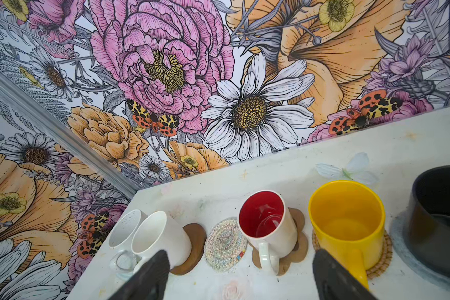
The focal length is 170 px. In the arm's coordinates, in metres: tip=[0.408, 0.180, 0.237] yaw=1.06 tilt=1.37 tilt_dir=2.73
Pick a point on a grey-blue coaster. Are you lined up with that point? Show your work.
Grey-blue coaster: at (439, 280)
Going straight down, the gripper lands: below the picture
Offset right in the picture ≈ 0.158 m
Offset up in the picture ≈ 0.033 m
Picture right, in the arm's axes = (cos(yaw), sin(yaw)) = (cos(1.06), sin(1.06)) = (0.489, 0.872)
Picture up, in the arm's axes = (-sin(yaw), cos(yaw)) = (-0.872, 0.489)
Move = offset right · picture right + offset up · picture up = 0.158 · (0.489, 0.872) + 0.033 · (-0.872, 0.489) = (0.048, 0.154) m
Goal = tip + move = (0.408, 0.180) + (0.048, 0.154) = (0.456, 0.334) m
Distance to move = √(0.048² + 0.154²) = 0.161 m
Lined up (within 0.02 m)? 0.161 ≥ 0.02, so no
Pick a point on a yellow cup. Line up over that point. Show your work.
Yellow cup: at (347, 215)
Going straight down, the gripper lands: below the picture
Offset right in the picture ≈ 0.094 m
Offset up in the picture ≈ 0.118 m
Picture right, in the arm's axes = (cos(yaw), sin(yaw)) = (cos(1.06), sin(1.06)) = (0.489, 0.872)
Picture up, in the arm's axes = (-sin(yaw), cos(yaw)) = (-0.872, 0.489)
Move = offset right · picture right + offset up · picture up = 0.094 · (0.489, 0.872) + 0.118 · (-0.872, 0.489) = (-0.057, 0.140) m
Goal = tip + move = (0.408, 0.180) + (-0.057, 0.140) = (0.351, 0.320) m
Distance to move = √((-0.057)² + 0.140²) = 0.151 m
Lined up already (within 0.02 m)? 0.151 ≥ 0.02, so no
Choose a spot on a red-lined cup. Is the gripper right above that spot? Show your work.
Red-lined cup: at (267, 224)
Going straight down, the gripper lands: below the picture
Offset right in the picture ≈ -0.043 m
Offset up in the picture ≈ 0.148 m
Picture right, in the arm's axes = (cos(yaw), sin(yaw)) = (cos(1.06), sin(1.06)) = (0.489, 0.872)
Picture up, in the arm's axes = (-sin(yaw), cos(yaw)) = (-0.872, 0.489)
Move = offset right · picture right + offset up · picture up = -0.043 · (0.489, 0.872) + 0.148 · (-0.872, 0.489) = (-0.150, 0.035) m
Goal = tip + move = (0.408, 0.180) + (-0.150, 0.035) = (0.258, 0.215) m
Distance to move = √((-0.150)² + 0.035²) = 0.154 m
Lined up (within 0.02 m)? 0.154 ≥ 0.02, so no
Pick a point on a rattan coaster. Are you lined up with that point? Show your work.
Rattan coaster: at (226, 245)
Going straight down, the gripper lands: below the picture
Offset right in the picture ≈ -0.140 m
Offset up in the picture ≈ 0.136 m
Picture right, in the arm's axes = (cos(yaw), sin(yaw)) = (cos(1.06), sin(1.06)) = (0.489, 0.872)
Picture up, in the arm's axes = (-sin(yaw), cos(yaw)) = (-0.872, 0.489)
Move = offset right · picture right + offset up · picture up = -0.140 · (0.489, 0.872) + 0.136 · (-0.872, 0.489) = (-0.187, -0.056) m
Goal = tip + move = (0.408, 0.180) + (-0.187, -0.056) = (0.221, 0.124) m
Distance to move = √((-0.187)² + (-0.056)²) = 0.195 m
Lined up (within 0.02 m)? 0.195 ≥ 0.02, so no
